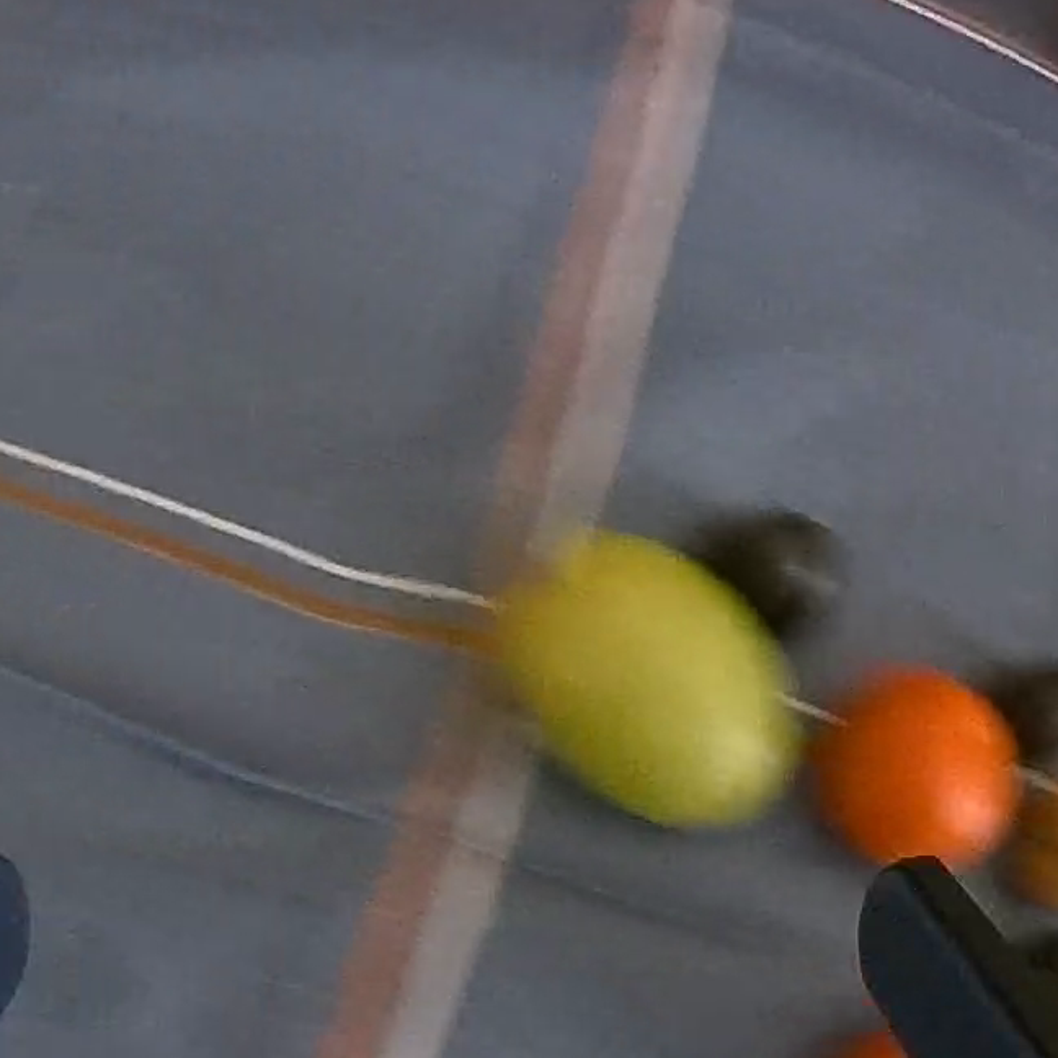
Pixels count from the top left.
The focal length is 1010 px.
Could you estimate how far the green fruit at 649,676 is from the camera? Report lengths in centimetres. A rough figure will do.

15 cm

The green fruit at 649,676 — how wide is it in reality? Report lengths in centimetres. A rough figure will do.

4 cm

